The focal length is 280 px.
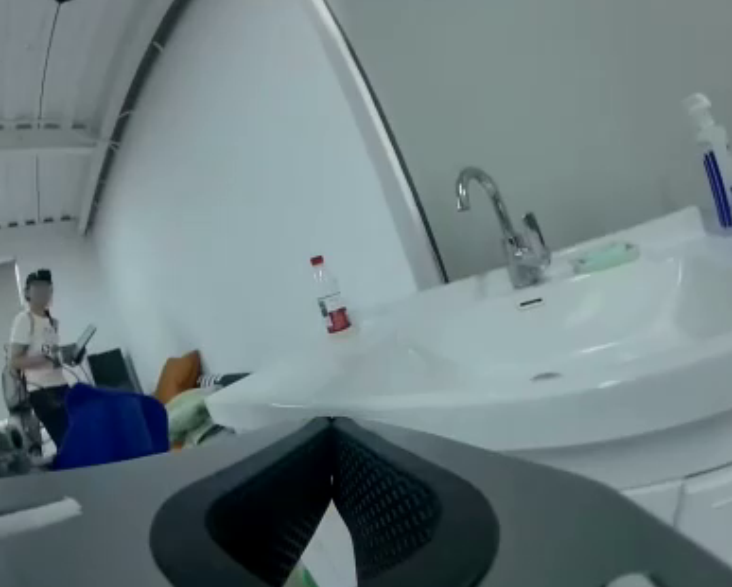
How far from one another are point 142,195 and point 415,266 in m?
1.929

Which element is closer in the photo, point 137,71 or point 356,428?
point 356,428

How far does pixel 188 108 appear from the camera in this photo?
1.123m

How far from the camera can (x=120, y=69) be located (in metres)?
1.221

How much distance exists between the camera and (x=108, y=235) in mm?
2178

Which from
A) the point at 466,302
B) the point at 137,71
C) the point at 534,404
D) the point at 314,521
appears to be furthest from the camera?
the point at 137,71

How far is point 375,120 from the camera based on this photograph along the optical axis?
85.5cm

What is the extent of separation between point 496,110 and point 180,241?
156.0 centimetres

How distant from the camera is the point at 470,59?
684mm

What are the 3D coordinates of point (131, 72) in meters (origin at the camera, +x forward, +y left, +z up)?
(1.223, 1.551, 1.484)

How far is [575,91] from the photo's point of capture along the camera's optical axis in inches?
22.92

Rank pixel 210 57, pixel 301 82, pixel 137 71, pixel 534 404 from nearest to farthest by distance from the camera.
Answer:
pixel 534 404
pixel 301 82
pixel 210 57
pixel 137 71

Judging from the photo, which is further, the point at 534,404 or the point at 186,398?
the point at 186,398

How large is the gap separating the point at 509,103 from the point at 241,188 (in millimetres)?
977

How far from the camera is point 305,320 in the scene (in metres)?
0.988

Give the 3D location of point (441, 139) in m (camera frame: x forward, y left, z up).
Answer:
(0.797, -0.240, 0.466)

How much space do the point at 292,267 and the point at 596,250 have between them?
852 mm

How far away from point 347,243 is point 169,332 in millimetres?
1587

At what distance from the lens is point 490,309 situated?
0.536 meters

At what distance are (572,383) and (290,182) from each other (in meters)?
0.915

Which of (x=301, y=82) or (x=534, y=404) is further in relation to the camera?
(x=301, y=82)

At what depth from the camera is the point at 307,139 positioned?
2.668ft

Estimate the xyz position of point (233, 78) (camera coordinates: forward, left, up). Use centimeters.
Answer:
(92.4, 53.5, 89.5)
